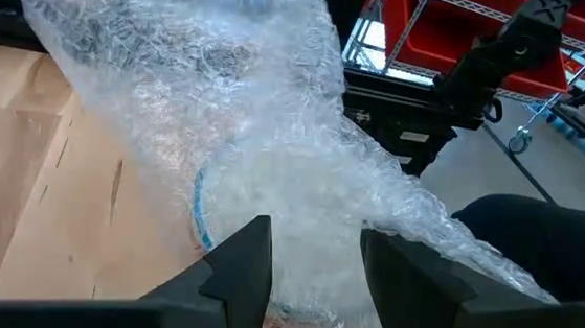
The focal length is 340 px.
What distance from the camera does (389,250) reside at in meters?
0.081

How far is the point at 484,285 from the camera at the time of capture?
0.206 ft

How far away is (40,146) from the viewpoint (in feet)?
0.711

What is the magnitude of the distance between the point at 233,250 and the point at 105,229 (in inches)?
5.92

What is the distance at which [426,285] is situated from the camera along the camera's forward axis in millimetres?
66

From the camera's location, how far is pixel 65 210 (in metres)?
0.193

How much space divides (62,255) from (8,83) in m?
0.154

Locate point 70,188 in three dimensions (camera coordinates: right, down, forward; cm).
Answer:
(-13.6, 1.5, 20.4)

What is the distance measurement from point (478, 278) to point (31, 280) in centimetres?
19.5

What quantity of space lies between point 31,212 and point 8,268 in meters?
0.034

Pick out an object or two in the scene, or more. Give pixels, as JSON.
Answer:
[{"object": "white mug", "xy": [301, 204]}]

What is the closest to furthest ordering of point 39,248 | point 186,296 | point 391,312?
point 186,296 → point 391,312 → point 39,248

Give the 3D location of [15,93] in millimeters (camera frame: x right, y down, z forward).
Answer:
(-199, -51, 240)

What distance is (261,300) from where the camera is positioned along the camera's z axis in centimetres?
8.4

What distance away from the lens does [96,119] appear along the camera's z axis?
0.249m

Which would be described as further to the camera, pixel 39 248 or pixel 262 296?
pixel 39 248

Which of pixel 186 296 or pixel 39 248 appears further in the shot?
pixel 39 248

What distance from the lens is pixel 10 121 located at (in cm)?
22.3
